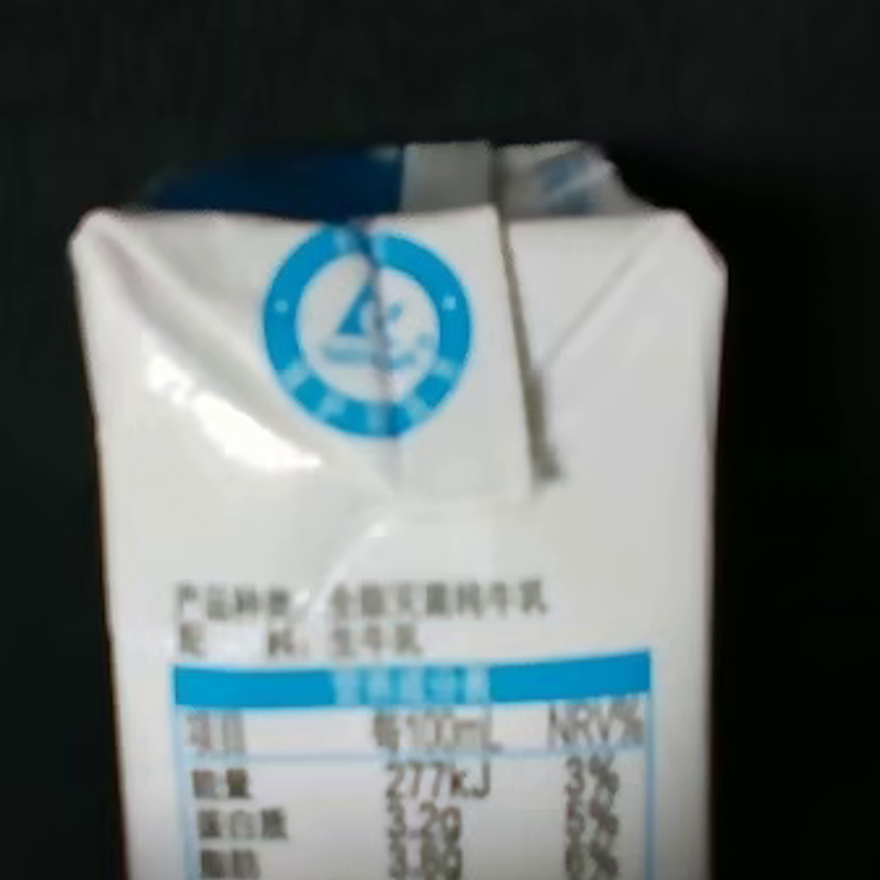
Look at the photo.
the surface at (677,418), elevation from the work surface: 6.3 cm.
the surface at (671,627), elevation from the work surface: 6.5 cm.
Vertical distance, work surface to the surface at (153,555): 6.4 cm.
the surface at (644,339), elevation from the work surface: 6.3 cm.
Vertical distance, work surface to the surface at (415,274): 6.1 cm.
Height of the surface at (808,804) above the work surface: 0.0 cm.
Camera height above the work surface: 16.6 cm.
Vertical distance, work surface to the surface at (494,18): 0.0 cm.
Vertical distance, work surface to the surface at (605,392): 6.3 cm.
